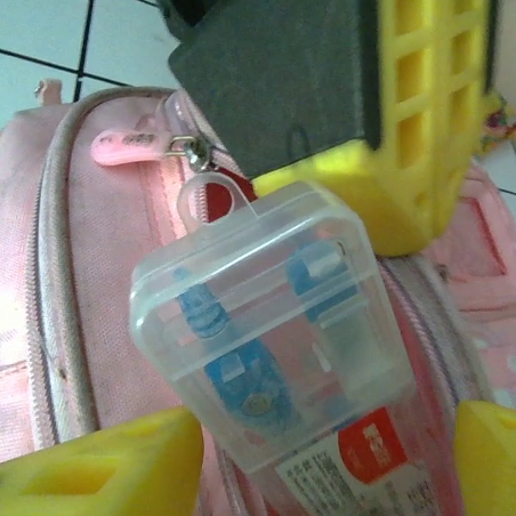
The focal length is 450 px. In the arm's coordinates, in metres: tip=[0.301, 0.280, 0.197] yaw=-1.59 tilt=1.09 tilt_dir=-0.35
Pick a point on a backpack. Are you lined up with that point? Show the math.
Backpack: pixel (8, 268)
Going straight down, the gripper lands at: (325, 428)
Offset right in the picture ≈ -0.071 m
Offset up in the picture ≈ 0.053 m
Picture right, in the arm's axes = (cos(yaw), sin(yaw)) = (cos(-1.59), sin(-1.59)) = (-0.019, -1.000)
Picture up, in the arm's axes = (-sin(yaw), cos(yaw)) = (1.000, -0.019)
Move = offset right × picture right + offset up × picture up = -0.071 × (-0.019, -1.000) + 0.053 × (1.000, -0.019) = (0.054, 0.070) m
Goal = tip + move = (0.301, 0.280) + (0.054, 0.070) = (0.355, 0.350) m
Distance to move = √(0.054² + 0.070²) = 0.088 m
Lined up (within 0.02 m)? 0.088 ≥ 0.02, so no
